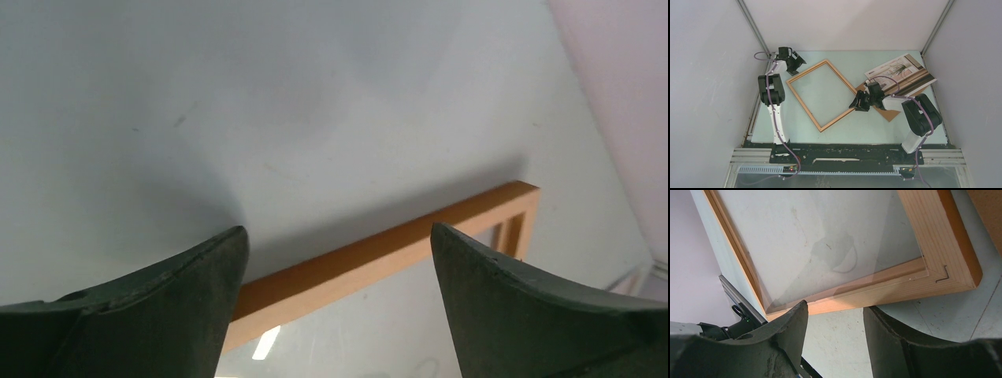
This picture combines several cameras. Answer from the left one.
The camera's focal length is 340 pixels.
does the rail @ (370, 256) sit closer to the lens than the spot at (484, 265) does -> No
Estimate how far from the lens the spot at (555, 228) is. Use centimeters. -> 33.3 centimeters
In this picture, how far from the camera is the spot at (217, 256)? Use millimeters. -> 125 millimeters
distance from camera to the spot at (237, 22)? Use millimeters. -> 115 millimeters
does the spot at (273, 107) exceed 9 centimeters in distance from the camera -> Yes
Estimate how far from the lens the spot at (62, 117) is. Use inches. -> 3.9 inches
